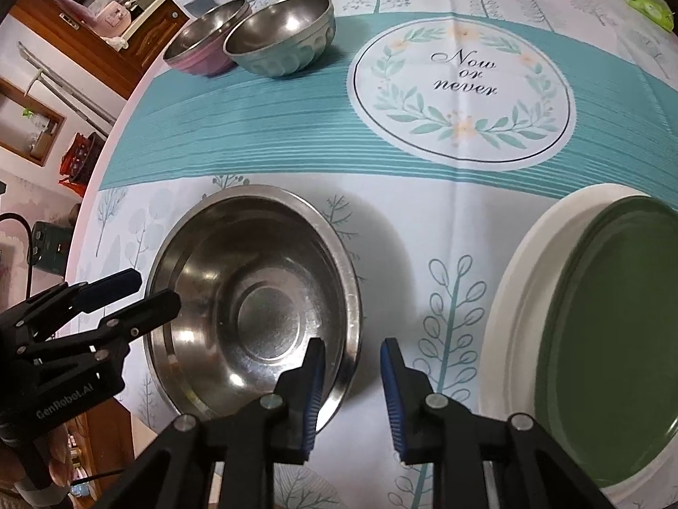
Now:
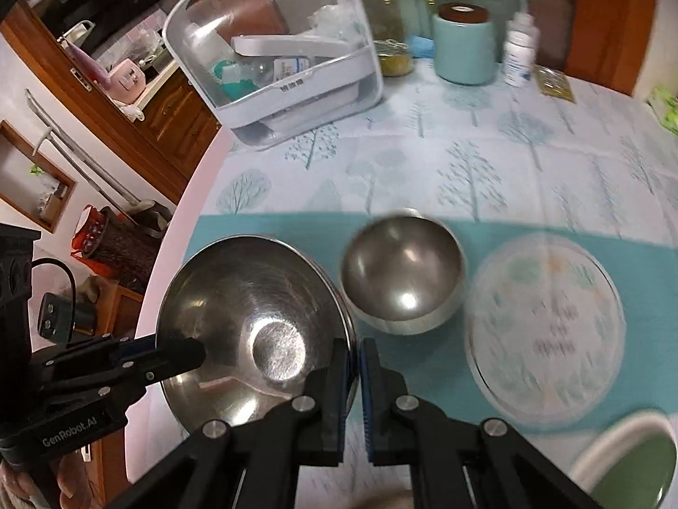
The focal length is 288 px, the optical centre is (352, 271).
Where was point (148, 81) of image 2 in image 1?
[133, 18]
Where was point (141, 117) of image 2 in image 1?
[125, 46]
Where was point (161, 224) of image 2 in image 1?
hidden
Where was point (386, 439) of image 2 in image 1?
on the gripper
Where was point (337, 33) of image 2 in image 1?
out of view
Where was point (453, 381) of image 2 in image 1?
[330, 115]
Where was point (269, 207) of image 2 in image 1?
hidden
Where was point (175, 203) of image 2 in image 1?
hidden
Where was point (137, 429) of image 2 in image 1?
[72, 272]
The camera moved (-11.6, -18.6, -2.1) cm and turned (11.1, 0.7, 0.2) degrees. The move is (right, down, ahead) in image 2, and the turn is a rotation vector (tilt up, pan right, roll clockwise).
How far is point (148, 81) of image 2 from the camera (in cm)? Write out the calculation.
Same point in image 1: (133, 18)
Lens distortion: too large to triangulate
Depth ≈ 87.5 cm
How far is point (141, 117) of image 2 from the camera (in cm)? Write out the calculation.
Same point in image 1: (125, 46)
Lens distortion: too large to triangulate
Depth ≈ 78.0 cm
